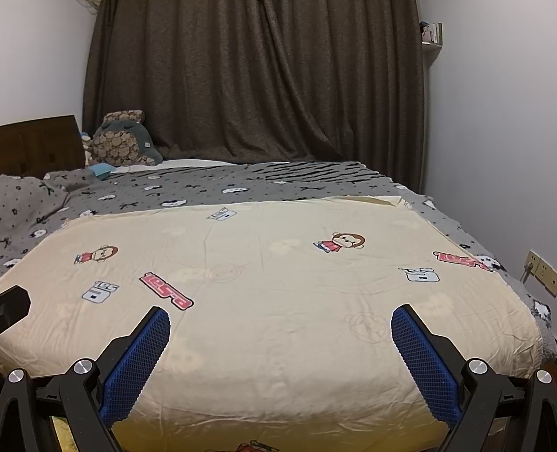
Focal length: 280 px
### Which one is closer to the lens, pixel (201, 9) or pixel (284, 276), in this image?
Pixel (284, 276).

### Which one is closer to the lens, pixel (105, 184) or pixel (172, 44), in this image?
Pixel (105, 184).

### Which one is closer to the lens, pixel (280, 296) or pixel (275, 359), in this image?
Pixel (275, 359).

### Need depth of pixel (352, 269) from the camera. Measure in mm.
489 mm.

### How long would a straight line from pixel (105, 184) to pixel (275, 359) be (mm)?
1365 mm.

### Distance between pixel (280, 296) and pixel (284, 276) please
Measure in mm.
57 mm.

